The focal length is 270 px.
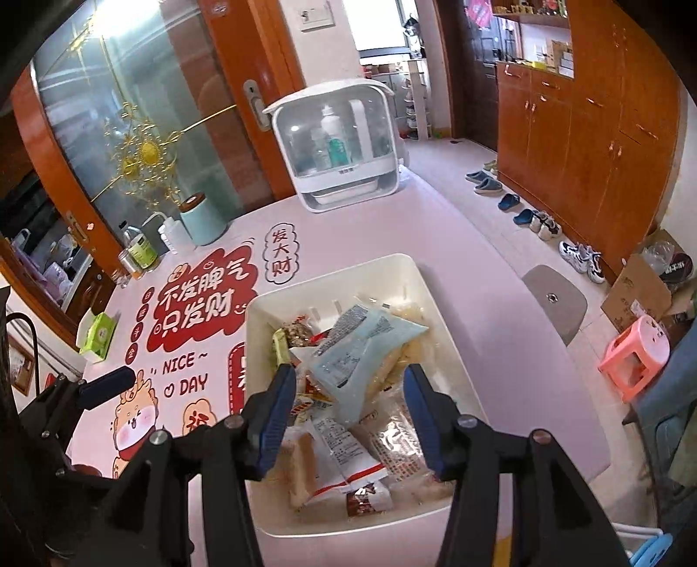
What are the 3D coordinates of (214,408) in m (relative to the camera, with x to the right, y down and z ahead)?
(-0.219, 0.176, 0.368)

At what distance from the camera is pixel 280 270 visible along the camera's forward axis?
0.539 meters

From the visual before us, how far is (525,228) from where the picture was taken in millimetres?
1460

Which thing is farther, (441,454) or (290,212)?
(290,212)

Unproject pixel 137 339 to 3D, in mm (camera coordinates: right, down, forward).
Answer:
(-537, 99, 515)

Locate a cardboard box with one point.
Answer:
[641,292]

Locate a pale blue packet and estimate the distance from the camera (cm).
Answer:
[353,362], 29.2 cm

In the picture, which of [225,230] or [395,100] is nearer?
[225,230]

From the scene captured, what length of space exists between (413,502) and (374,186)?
2.059 feet

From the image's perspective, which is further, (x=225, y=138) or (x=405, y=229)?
(x=225, y=138)

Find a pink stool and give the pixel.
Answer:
(636, 353)

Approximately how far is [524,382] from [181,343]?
61.4cm

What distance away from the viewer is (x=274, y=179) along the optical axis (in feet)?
2.355

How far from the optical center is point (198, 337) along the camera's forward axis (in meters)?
0.472

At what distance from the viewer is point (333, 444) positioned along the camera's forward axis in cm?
25.5

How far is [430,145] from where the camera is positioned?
8.296 ft

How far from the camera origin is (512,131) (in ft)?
4.564

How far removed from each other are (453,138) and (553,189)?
179.6cm

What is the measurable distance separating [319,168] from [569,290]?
2.867ft

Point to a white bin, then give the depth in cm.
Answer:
(262,314), 38.9 cm

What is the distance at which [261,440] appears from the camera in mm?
73
